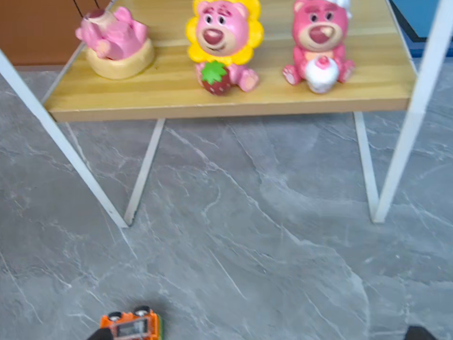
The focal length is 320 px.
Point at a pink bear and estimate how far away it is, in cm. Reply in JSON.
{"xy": [110, 33], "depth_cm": 25.2}
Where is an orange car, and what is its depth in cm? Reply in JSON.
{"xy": [135, 326], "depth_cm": 27.7}
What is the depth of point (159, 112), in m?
0.244
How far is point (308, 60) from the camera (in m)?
0.220
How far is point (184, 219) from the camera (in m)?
0.370
